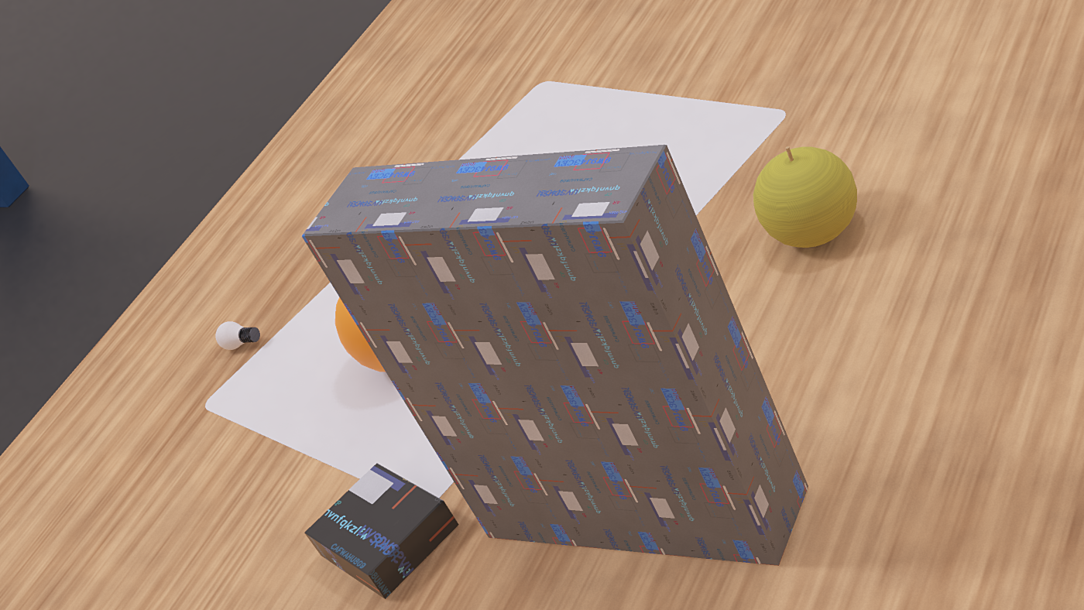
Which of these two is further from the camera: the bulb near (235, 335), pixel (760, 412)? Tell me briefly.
The bulb near (235, 335), I'd say.

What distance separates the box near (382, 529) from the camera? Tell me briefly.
The box near (382, 529) sits about 88.5 cm away.

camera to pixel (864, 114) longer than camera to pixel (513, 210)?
yes

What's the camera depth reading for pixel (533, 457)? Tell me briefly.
I'd say 80.1 cm.

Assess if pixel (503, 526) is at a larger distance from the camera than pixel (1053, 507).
yes

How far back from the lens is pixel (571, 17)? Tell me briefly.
It's 135.6 cm away.

